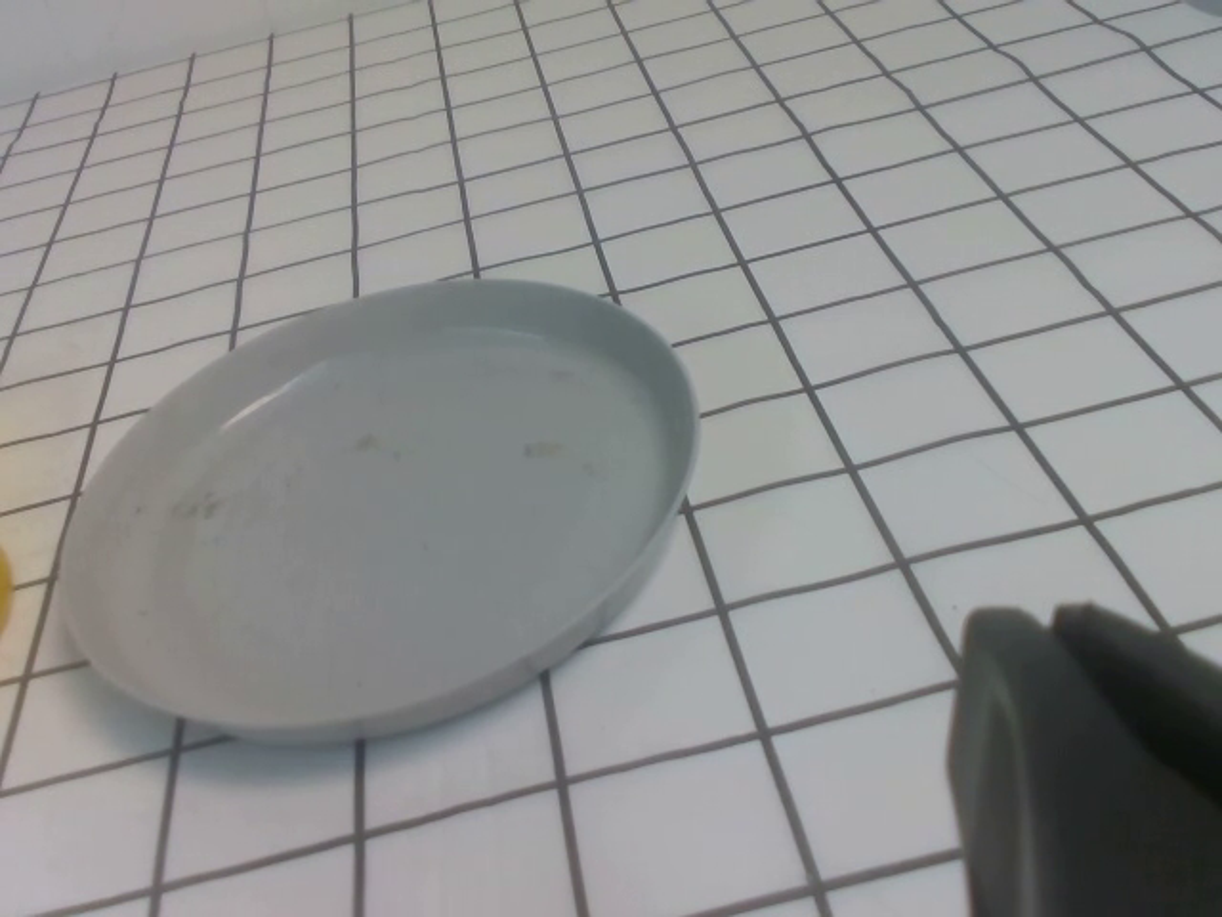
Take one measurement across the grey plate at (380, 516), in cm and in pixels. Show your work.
True size: about 18.7 cm
Edges: (65, 620), (695, 410)
Apparent size = sqrt((695 - 65)^2 + (620 - 410)^2) = 664 px
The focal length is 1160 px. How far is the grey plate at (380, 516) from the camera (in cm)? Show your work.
Distance from the camera = focal length * true size / apparent size = 1160 * 18.7 / 664 = 32.7 cm
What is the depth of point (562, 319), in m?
0.396
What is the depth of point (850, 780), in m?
0.262
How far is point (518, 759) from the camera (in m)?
0.282
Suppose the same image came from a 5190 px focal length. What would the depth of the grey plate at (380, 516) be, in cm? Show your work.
Distance from the camera = focal length * true size / apparent size = 5190 * 18.7 / 664 = 146.2 cm
